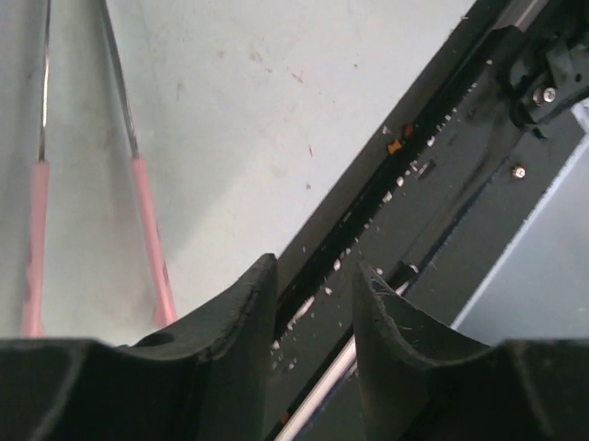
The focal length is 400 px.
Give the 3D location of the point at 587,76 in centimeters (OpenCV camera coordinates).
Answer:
(21.8, -10.7, 27.9)

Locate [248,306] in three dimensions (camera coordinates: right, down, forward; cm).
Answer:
(-1.2, 2.3, 10.5)

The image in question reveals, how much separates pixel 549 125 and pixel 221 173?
24.3 centimetres

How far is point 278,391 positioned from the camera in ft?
0.844

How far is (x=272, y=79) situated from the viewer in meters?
0.208

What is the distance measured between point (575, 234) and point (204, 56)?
341 millimetres

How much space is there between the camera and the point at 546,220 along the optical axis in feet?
1.035

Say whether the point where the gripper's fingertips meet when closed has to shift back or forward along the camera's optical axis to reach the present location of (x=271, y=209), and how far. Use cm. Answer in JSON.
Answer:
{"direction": "forward", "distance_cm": 7.7}

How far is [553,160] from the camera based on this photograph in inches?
11.69

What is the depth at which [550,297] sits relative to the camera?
0.346m

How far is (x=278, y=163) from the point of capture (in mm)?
221

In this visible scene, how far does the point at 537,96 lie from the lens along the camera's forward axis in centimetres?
26.1

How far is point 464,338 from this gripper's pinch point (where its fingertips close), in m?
0.080

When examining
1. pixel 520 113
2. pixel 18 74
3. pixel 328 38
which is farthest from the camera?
pixel 520 113

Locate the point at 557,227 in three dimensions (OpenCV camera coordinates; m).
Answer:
(0.225, 0.006, 0.324)

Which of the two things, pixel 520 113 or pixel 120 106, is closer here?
pixel 120 106

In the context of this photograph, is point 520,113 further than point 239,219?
Yes

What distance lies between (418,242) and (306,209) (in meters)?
0.088

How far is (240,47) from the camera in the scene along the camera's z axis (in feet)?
0.650

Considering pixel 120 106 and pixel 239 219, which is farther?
pixel 239 219

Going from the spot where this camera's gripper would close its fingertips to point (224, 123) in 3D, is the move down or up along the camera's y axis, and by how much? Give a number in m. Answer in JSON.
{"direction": "up", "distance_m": 0.068}

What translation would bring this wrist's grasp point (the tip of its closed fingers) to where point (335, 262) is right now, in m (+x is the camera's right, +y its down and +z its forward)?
(0.020, 0.008, 0.100)

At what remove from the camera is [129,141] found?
19.0 cm

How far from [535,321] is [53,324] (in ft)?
1.215

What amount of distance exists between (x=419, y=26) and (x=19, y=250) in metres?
0.242

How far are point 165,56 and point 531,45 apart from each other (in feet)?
0.758

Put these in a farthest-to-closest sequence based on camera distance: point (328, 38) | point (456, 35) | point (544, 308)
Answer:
1. point (544, 308)
2. point (456, 35)
3. point (328, 38)
